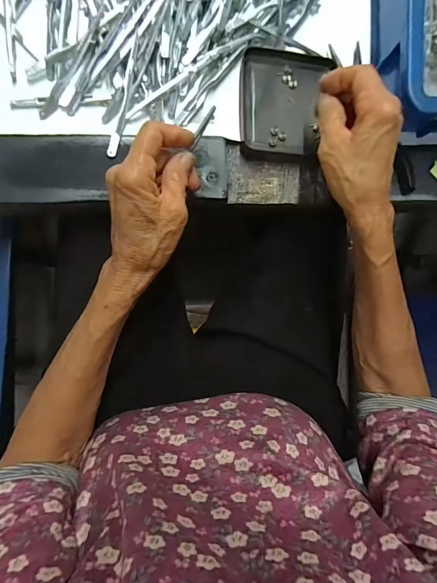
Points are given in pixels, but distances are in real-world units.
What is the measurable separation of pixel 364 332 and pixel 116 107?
11.92 inches

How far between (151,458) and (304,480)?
4.77 inches

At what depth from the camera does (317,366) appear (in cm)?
44.6

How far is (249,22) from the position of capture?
318mm

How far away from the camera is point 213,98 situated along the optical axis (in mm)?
324

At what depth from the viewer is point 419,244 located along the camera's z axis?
1227mm

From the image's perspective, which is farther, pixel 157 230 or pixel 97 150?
pixel 97 150

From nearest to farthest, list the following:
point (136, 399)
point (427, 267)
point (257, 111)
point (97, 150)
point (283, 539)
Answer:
1. point (283, 539)
2. point (97, 150)
3. point (257, 111)
4. point (136, 399)
5. point (427, 267)

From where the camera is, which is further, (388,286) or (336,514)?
(388,286)

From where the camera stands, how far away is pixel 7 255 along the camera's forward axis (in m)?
0.385

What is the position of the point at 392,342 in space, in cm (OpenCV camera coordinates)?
(15.7, 4.6, 31.3)

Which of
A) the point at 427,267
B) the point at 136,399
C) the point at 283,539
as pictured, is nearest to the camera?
the point at 283,539

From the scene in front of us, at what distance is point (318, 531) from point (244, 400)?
11.6cm

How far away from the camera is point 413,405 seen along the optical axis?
0.314m

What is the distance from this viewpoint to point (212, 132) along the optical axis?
0.320 meters

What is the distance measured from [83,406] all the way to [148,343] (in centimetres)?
12.8

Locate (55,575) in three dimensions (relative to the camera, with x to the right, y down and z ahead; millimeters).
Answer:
(-100, 175, 211)

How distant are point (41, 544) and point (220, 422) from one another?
0.150 metres

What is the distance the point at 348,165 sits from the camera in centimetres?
26.2

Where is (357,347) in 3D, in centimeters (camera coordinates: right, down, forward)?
(14.1, 5.7, 35.0)

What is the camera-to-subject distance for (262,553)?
214 mm

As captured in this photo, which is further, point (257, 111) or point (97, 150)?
point (257, 111)

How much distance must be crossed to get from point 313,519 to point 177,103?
358 mm
